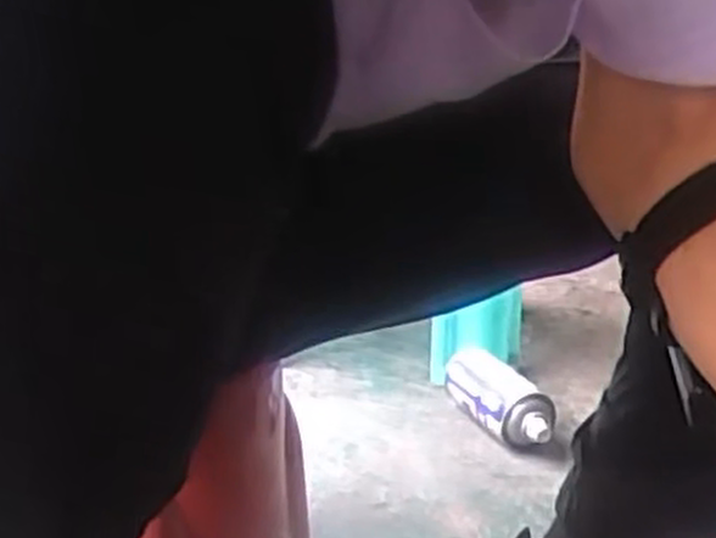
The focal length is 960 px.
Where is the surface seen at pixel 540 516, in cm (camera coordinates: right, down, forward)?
(16.2, 22.0, 84.2)

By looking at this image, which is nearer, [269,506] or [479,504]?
[269,506]

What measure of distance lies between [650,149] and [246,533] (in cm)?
41.2

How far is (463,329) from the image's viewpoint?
1108 millimetres

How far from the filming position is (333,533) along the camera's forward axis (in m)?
0.783

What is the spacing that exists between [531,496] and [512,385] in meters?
0.139

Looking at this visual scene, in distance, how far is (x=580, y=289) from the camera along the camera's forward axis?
1544 millimetres

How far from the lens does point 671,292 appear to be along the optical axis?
31.7cm

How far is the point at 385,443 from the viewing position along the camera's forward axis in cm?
96.6

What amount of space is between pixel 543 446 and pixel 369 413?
7.65 inches

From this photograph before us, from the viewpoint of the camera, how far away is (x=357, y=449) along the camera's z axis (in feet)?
3.110

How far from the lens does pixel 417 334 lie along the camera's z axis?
4.046 ft

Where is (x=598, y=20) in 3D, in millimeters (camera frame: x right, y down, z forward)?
(79, -82, 318)

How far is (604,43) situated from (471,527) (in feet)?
1.877

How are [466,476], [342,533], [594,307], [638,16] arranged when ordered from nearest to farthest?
1. [638,16]
2. [342,533]
3. [466,476]
4. [594,307]

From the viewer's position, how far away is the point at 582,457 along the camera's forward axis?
1.792 feet

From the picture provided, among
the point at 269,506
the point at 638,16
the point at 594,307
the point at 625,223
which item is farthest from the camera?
the point at 594,307

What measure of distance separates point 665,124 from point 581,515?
11.23 inches

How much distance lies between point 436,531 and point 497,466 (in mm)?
151

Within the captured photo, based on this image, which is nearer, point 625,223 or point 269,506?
point 625,223

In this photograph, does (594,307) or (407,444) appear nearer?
(407,444)

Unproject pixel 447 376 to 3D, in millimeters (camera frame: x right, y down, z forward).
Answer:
(100, 120, 1063)

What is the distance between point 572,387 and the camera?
44.49 inches
